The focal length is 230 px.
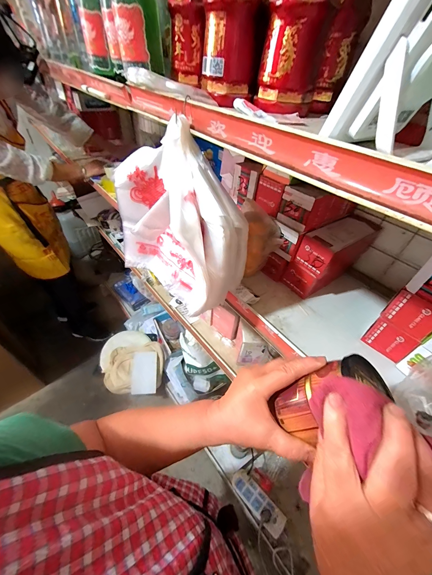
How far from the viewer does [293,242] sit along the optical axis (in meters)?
0.474

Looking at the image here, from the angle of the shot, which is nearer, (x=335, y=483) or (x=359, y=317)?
(x=335, y=483)

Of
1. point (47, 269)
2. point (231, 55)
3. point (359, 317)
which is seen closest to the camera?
point (231, 55)

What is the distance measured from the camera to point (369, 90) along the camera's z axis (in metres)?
0.186

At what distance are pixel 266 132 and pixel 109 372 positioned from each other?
119.5cm

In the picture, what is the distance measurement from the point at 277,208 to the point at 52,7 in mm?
748

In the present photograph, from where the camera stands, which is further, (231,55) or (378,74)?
(231,55)

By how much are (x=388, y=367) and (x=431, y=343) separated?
0.309ft

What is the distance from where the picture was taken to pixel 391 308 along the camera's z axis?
0.400 metres

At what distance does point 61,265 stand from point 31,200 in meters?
0.332

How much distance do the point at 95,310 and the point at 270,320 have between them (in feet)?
5.242

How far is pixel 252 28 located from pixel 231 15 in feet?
0.102

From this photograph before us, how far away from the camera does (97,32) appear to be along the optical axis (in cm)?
45.0

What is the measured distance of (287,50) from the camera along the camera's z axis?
0.287m

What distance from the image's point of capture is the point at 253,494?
0.917m

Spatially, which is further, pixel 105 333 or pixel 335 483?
pixel 105 333

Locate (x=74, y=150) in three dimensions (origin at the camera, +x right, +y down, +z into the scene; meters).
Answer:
(-0.719, -0.697, 1.190)

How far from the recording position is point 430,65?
0.169m

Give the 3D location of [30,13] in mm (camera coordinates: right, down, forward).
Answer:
(-549, -813, 695)

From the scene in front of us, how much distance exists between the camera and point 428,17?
0.151 metres

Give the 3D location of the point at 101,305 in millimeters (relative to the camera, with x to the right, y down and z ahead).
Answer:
(-865, 132, 1770)

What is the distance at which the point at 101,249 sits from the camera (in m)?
2.015

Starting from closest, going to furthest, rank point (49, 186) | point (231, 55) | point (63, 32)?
point (231, 55)
point (63, 32)
point (49, 186)
